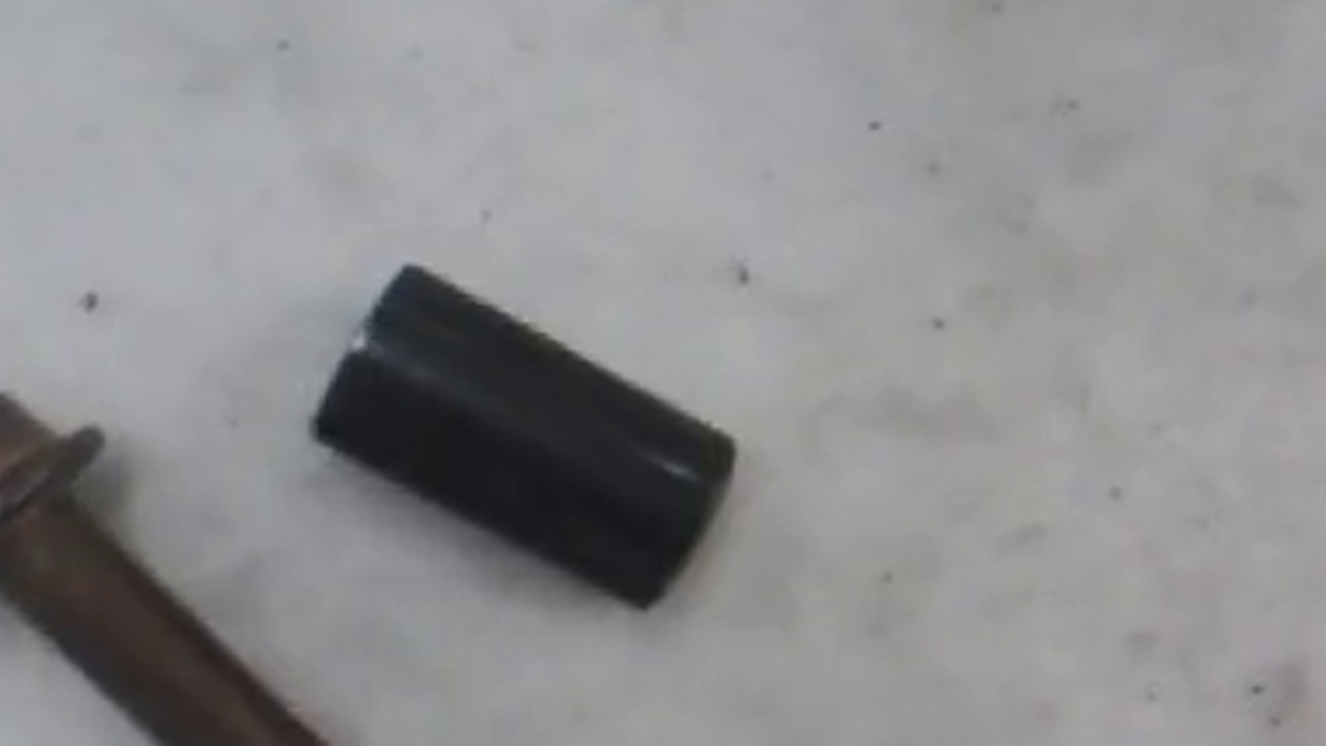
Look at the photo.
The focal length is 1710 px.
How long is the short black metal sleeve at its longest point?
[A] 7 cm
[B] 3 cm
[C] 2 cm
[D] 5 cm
B

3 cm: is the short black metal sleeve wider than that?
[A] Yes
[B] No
B

